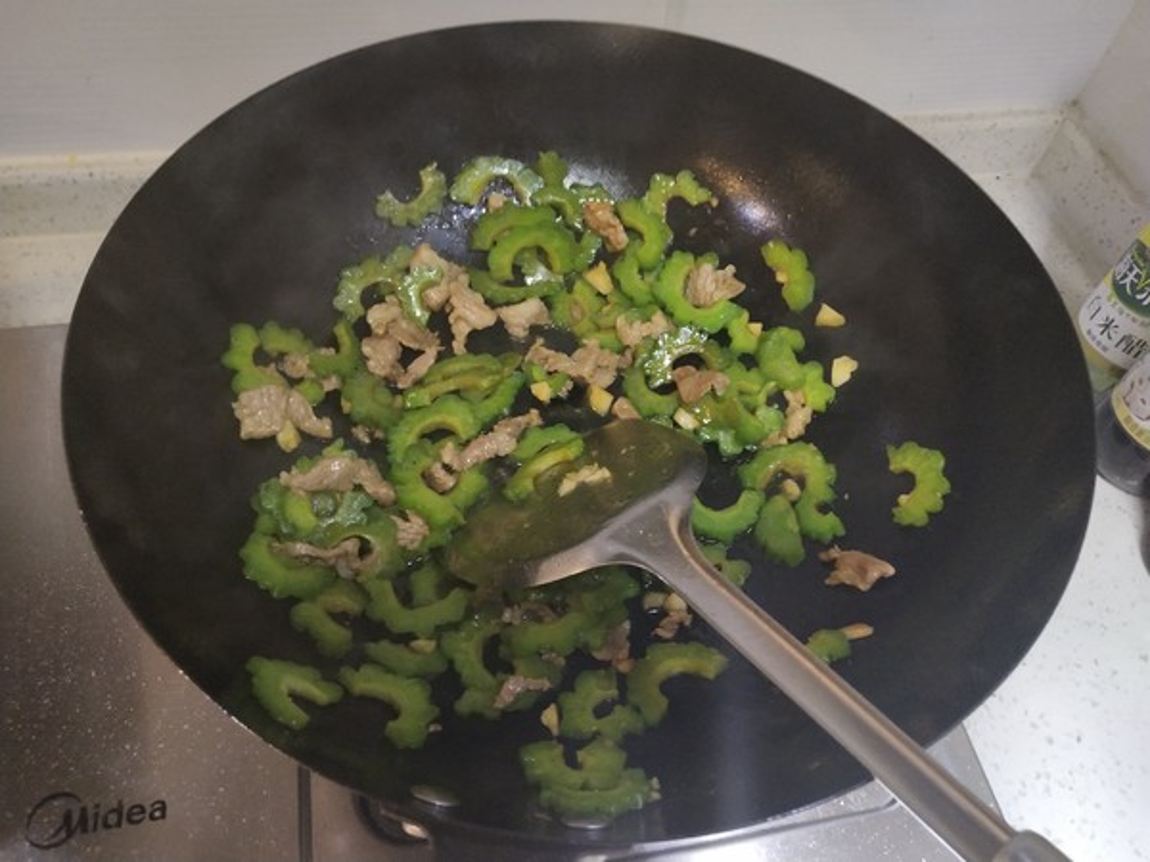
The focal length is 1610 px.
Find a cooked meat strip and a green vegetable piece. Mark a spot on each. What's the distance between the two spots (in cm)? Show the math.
Cooked meat strip: at (342, 477), depth ≈ 51.7 cm
Green vegetable piece: at (587, 780), depth ≈ 46.5 cm
Difference across the image ≈ 11.7 cm
Depth difference = 51.7 - 46.5 = 5.2 cm
Total distance = √(difference across the image² + depth difference²) = √(11.7² + 5.2²) = 12.8 cm
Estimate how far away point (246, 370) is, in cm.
52.5
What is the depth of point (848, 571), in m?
0.516
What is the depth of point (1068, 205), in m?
0.638
